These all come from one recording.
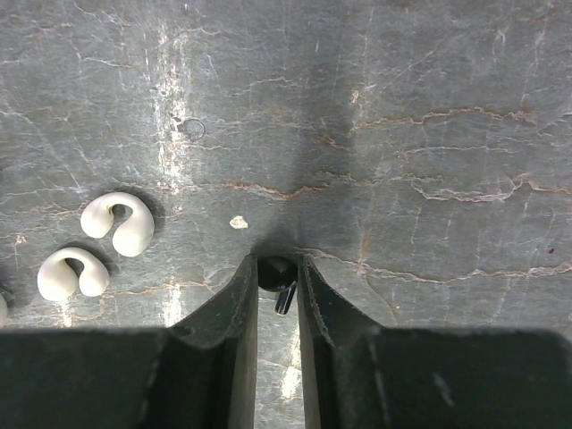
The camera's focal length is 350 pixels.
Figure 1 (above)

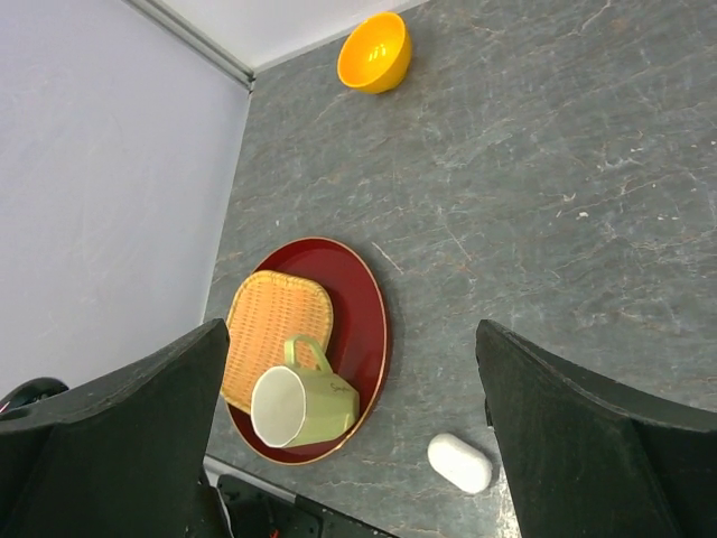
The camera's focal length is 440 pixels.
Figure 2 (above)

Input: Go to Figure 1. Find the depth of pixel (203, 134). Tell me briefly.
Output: Approximately 12.9 centimeters.
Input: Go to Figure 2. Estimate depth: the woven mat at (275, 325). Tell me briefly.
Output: The woven mat at (275, 325) sits about 63.6 centimeters away.
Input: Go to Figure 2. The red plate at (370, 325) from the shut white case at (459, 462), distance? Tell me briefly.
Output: Close to 19.1 centimeters.
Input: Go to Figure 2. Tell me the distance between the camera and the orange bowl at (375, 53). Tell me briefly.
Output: It's about 62.9 centimeters away.
